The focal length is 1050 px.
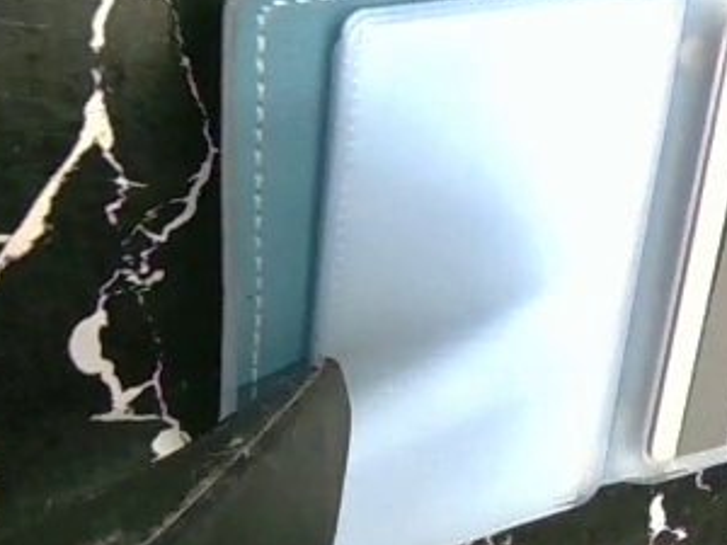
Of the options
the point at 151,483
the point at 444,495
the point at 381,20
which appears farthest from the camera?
the point at 444,495

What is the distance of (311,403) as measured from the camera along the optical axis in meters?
0.139

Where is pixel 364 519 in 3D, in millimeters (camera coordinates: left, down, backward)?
(-1, 41, -175)

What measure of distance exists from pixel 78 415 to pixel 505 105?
0.075m

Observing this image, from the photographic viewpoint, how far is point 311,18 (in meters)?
0.134

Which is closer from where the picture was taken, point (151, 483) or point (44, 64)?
point (151, 483)

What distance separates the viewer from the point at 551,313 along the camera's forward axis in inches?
6.64

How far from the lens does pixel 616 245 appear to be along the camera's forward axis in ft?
0.549

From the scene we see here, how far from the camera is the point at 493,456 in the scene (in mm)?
180

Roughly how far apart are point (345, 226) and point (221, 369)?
0.033 metres

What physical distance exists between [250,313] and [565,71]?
0.184ft

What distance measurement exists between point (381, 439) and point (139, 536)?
7.9 cm

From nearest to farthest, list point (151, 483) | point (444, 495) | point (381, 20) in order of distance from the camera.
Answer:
point (151, 483) < point (381, 20) < point (444, 495)

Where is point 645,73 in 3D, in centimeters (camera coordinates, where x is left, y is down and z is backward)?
(-4.3, -3.0, -15.4)

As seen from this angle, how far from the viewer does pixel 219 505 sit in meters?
0.102

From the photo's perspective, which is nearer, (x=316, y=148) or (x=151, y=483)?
(x=151, y=483)

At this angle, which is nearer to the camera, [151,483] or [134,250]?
[151,483]

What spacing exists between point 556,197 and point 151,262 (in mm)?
59

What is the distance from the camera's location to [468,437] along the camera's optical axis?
175mm

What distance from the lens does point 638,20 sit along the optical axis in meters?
0.150

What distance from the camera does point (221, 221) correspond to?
6.03 inches

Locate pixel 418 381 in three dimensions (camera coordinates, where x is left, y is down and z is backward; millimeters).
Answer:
(-9, 17, -165)
